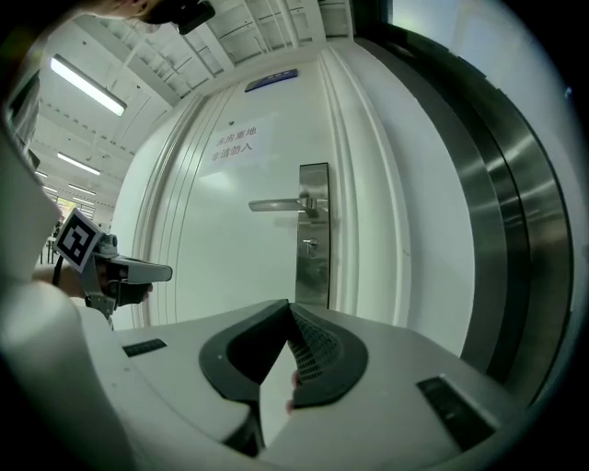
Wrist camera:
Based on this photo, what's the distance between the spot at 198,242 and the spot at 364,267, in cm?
Approximately 44.7 cm.
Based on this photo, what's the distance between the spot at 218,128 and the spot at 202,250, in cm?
Approximately 55.3 cm.
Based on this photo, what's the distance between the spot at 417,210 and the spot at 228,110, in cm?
Approximately 85.8 cm.
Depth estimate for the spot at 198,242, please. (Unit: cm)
Approximately 38.1 cm.
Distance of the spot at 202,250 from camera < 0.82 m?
Yes.
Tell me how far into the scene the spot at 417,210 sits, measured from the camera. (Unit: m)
Approximately 0.208 m.
